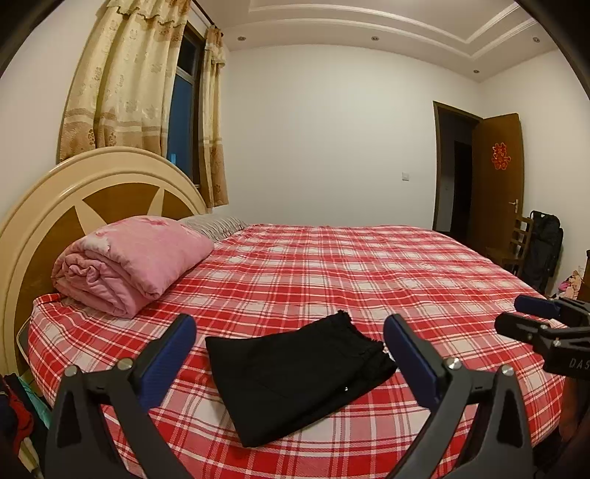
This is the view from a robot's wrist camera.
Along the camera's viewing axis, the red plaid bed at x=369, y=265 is 84.9 centimetres out.
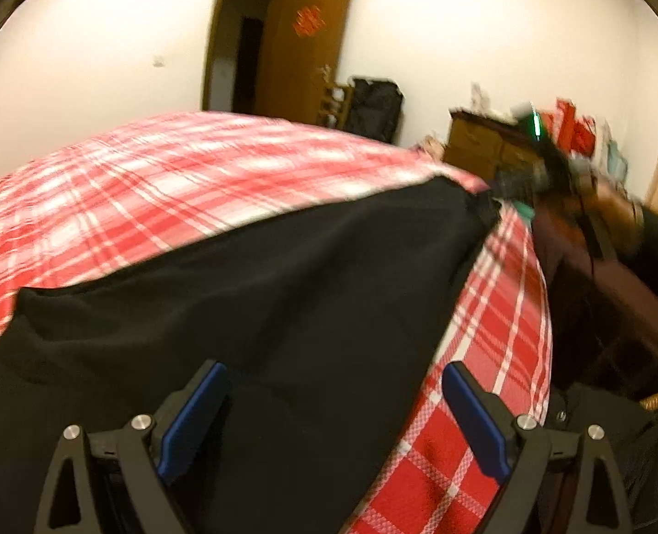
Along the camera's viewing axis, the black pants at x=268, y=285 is 18.6 centimetres out.
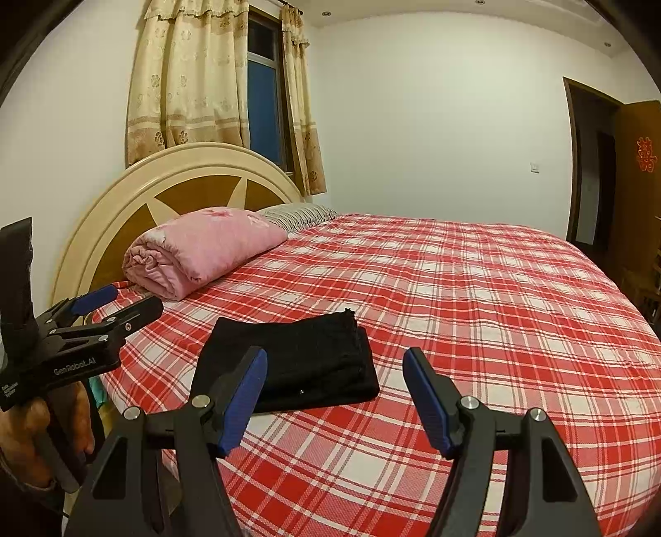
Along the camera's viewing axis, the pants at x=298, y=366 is 37.0 centimetres out.
